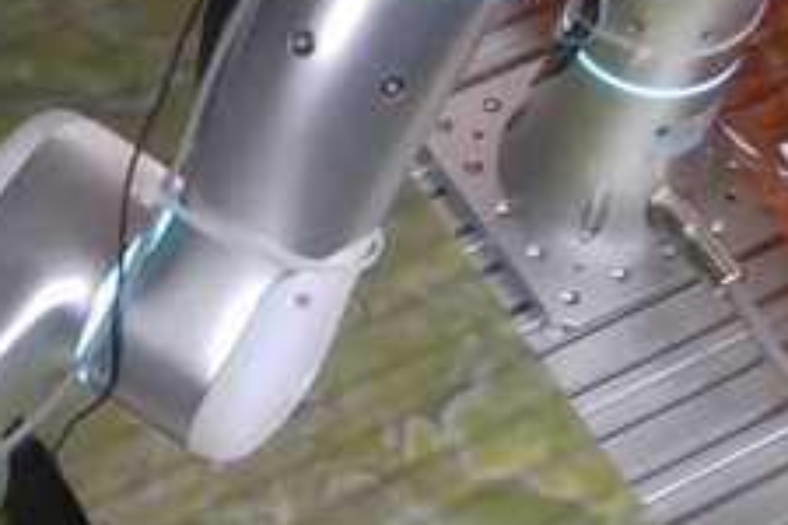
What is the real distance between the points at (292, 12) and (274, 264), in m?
0.100
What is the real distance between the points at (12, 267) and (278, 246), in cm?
10.9
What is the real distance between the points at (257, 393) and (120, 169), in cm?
11.4
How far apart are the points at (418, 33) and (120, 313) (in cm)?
16.9
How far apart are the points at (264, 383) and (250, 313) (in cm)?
3.0
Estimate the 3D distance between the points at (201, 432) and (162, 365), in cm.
3.4
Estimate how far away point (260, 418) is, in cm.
67.7
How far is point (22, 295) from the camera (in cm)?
65.3
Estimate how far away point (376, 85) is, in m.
0.605
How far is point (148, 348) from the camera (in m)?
0.670
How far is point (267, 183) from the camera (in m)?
0.631
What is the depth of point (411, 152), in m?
0.638
